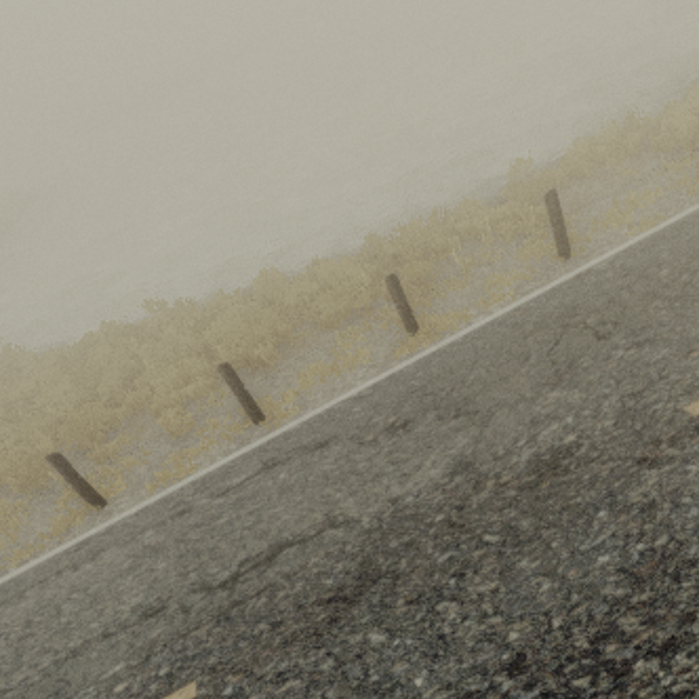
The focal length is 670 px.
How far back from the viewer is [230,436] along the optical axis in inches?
391

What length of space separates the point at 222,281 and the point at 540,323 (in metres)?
10.1

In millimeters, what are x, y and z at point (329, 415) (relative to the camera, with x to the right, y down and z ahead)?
(-229, 920, 8901)

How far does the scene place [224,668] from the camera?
581 centimetres

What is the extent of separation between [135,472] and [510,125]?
12.9 m

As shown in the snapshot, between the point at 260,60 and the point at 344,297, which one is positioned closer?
the point at 344,297

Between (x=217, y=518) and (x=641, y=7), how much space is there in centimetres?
2230

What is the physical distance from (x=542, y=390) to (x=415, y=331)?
2.96 m

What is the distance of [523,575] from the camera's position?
17.2 ft

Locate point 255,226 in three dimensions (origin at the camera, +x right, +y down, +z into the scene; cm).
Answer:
(-246, -321, 2016)

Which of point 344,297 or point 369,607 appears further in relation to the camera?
point 344,297

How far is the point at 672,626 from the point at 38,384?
14.1 metres

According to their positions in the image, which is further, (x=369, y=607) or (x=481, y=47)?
(x=481, y=47)

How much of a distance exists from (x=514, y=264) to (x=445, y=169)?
279 inches

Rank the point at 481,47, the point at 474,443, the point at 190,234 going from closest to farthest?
the point at 474,443 < the point at 190,234 < the point at 481,47

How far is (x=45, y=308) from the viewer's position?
22100 millimetres

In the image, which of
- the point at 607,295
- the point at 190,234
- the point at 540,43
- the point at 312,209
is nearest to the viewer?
the point at 607,295

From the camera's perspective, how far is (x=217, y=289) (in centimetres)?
1659

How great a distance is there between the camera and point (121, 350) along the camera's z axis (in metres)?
13.6
